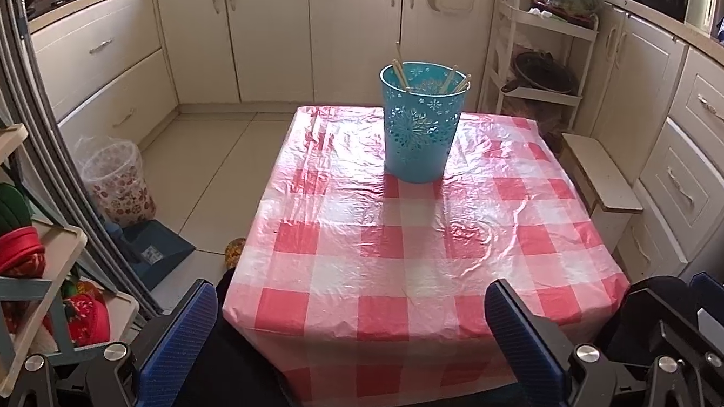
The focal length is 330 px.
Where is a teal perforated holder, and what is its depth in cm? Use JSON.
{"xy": [423, 123], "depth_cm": 44.0}
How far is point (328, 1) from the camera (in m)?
1.179
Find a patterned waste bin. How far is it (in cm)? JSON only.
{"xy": [116, 184], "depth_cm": 85.2}
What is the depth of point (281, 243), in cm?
42.1
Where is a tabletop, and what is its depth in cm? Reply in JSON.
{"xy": [422, 265], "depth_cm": 39.8}
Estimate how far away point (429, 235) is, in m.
0.437
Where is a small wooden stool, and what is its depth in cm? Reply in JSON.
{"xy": [603, 178], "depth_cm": 78.9}
